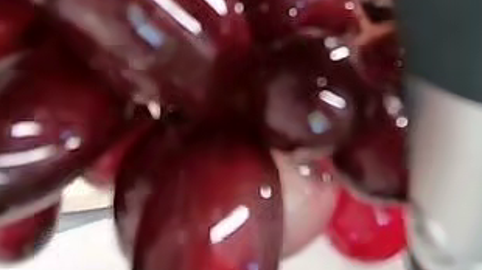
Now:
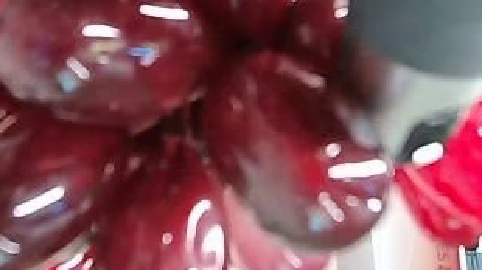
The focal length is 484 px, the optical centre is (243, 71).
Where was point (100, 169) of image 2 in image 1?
moved
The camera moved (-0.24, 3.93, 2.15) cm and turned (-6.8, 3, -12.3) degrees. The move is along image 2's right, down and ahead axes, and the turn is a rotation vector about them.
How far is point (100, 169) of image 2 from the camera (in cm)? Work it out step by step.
In image 1: it moved, so can't triangulate
Estimated depth: about 8.4 cm
